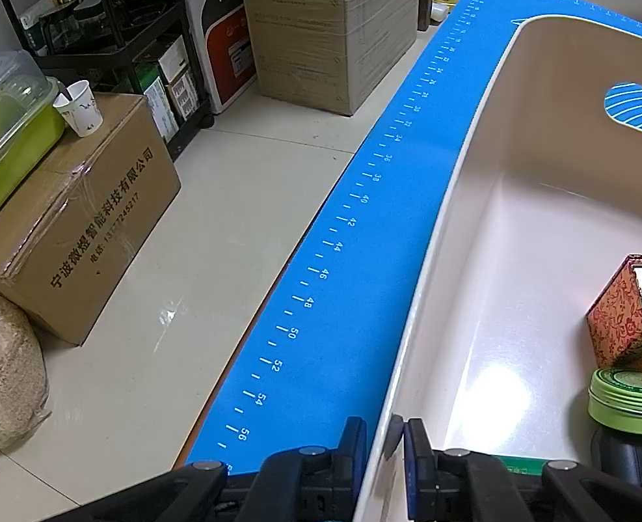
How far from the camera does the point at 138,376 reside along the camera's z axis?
743 mm

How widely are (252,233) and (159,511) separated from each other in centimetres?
81.6

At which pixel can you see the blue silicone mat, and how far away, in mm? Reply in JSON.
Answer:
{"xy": [320, 278], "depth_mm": 265}

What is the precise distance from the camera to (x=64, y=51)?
31.57 inches

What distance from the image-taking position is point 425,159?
312mm

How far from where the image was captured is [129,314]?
2.650 ft

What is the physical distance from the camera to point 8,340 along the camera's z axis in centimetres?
66.8

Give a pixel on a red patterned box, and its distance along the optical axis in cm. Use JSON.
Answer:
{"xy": [623, 321], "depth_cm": 18.9}

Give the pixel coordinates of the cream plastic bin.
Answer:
[451,252]

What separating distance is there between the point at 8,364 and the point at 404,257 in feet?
2.28

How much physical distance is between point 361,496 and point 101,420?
746mm

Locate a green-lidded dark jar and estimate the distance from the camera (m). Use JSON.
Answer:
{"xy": [635, 402], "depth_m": 0.172}

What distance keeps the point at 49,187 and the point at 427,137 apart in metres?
0.63

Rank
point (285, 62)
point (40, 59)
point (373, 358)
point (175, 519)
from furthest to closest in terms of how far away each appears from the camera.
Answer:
point (285, 62)
point (40, 59)
point (373, 358)
point (175, 519)

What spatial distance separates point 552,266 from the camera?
0.837ft

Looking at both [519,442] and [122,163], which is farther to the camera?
[122,163]

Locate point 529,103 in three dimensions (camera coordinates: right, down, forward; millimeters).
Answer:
(115, -93, 248)

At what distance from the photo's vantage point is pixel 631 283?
18.4 centimetres

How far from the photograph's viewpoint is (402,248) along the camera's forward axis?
27.1 centimetres

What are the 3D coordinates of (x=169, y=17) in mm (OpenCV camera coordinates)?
(-300, -467, 816)
